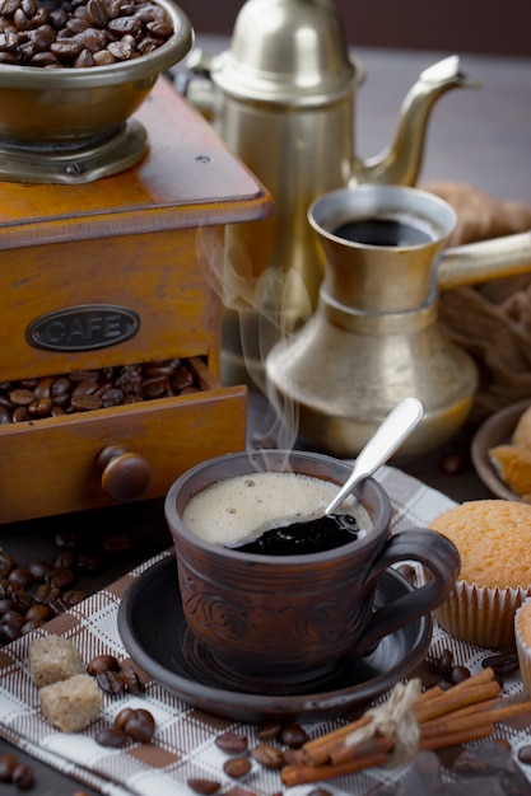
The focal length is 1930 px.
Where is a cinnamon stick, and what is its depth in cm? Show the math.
Location: (432, 720)
Endpoints: (282, 776), (526, 699)
Apparent size = sqrt((526 - 282)^2 + (776 - 699)^2) = 256 px
Physical size ≈ 9.9 cm
Depth = focal length * physical size / apparent size = 1930 * 9.9 / 256 = 74.6 cm
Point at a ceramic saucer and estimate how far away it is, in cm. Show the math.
Location: (241, 696)
Endpoints: (121, 637), (406, 675)
Apparent size = sqrt((406 - 121)^2 + (675 - 637)^2) = 288 px
Physical size ≈ 11.4 cm
Depth = focal length * physical size / apparent size = 1930 * 11.4 / 288 = 76.4 cm
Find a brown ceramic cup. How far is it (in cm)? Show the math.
Location: (298, 588)
Endpoints: (178, 575), (451, 588)
Apparent size = sqrt((451 - 178)^2 + (588 - 575)^2) = 273 px
Physical size ≈ 10.4 cm
Depth = focal length * physical size / apparent size = 1930 * 10.4 / 273 = 73.5 cm
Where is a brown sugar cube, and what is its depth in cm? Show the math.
Location: (71, 702)
Endpoints: (43, 715), (99, 691)
Apparent size = sqrt((99 - 43)^2 + (715 - 691)^2) = 61 px
Physical size ≈ 2.4 cm
Depth = focal length * physical size / apparent size = 1930 * 2.4 / 61 = 75.9 cm
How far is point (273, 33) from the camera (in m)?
0.988
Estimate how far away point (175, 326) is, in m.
0.888
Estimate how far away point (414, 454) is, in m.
0.960
